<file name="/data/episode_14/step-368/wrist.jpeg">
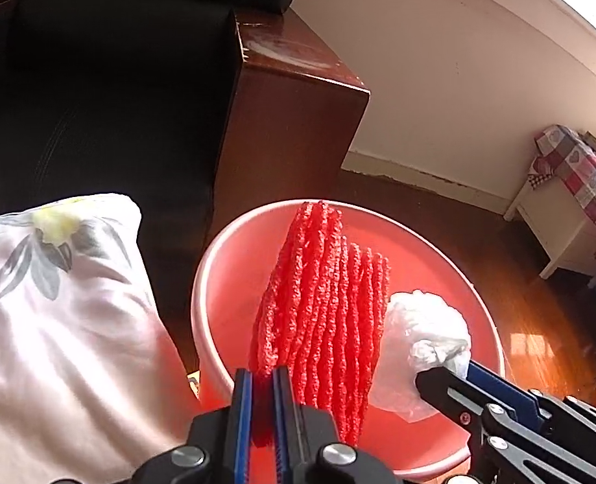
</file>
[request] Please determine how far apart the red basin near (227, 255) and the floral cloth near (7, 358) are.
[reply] about 16 cm
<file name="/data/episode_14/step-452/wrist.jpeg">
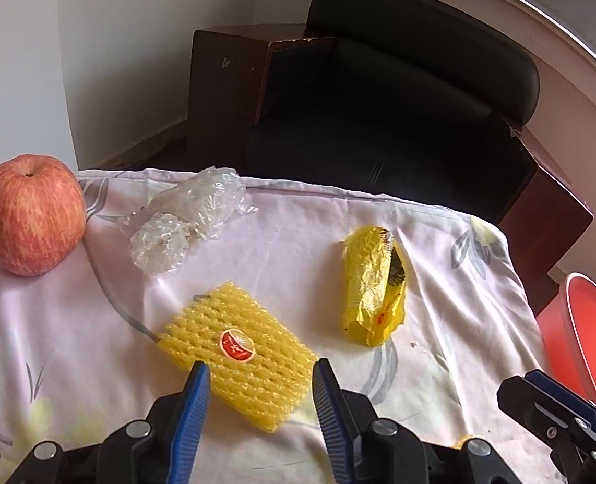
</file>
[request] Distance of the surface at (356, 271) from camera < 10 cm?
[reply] no
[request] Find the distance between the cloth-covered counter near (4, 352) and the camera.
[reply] about 12 cm
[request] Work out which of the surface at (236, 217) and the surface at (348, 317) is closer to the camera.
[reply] the surface at (348, 317)
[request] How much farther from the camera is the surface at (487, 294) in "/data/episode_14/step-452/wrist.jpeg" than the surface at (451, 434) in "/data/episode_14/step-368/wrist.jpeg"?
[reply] 4 cm
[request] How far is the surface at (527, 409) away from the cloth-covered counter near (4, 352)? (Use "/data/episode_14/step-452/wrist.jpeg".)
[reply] about 28 cm
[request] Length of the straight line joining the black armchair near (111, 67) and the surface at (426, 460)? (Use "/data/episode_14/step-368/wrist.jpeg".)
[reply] about 93 cm
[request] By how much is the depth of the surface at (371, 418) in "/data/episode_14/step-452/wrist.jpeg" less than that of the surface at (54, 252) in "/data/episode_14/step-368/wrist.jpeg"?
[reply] 16 cm
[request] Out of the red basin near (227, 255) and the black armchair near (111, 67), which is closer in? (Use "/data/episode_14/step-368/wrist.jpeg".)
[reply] the red basin
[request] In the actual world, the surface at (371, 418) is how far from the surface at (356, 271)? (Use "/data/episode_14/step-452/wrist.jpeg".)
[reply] about 14 cm
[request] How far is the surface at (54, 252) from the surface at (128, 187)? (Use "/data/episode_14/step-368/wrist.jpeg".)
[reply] about 31 cm
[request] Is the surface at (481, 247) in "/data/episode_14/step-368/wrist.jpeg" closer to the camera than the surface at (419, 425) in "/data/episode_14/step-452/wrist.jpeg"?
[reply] no
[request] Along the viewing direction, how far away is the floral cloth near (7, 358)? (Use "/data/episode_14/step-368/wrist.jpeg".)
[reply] about 18 cm
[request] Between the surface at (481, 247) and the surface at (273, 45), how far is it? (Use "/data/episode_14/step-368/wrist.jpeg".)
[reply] about 116 cm
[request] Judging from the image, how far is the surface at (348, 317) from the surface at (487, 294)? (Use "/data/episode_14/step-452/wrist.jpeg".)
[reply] about 17 cm
